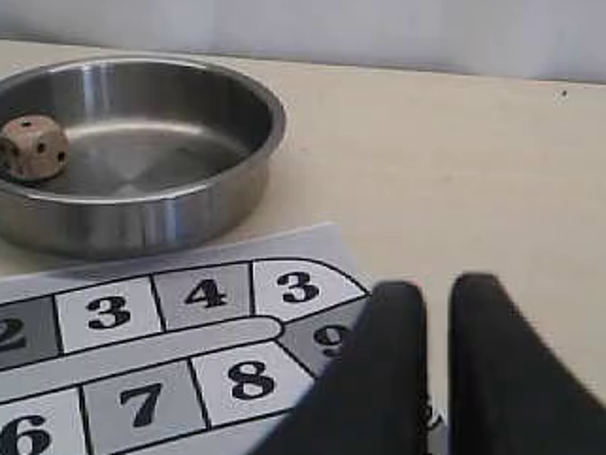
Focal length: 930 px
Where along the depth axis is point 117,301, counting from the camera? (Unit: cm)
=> Roughly 47.0 cm.
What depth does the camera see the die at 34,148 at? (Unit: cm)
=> I'd say 54.4 cm.
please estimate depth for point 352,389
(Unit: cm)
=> Around 8.9 cm.
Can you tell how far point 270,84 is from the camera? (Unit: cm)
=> Approximately 68.8 cm.
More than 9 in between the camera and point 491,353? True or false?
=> False
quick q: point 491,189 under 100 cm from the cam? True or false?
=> True
